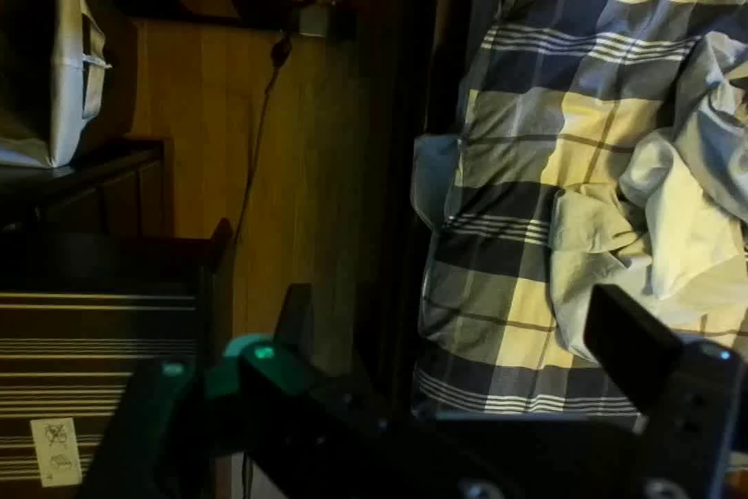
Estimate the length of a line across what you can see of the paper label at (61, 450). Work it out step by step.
Actual size ≈ 5.1 cm
Edge pixels: (37, 455), (77, 448)
Size in pixels = √((77 − 37)² + (455 − 448)²) = 41 px
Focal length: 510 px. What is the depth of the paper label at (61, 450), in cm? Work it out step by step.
Depth = focal length × actual size ÷ size in pixels = 510 × 5.1 ÷ 41 = 63.4 cm
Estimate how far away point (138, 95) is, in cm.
126.6
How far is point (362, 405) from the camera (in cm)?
9.0
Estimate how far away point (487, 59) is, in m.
0.801
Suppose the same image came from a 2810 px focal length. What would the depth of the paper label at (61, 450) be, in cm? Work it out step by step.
Depth = focal length × actual size ÷ size in pixels = 2810 × 5.1 ÷ 41 = 349.5 cm
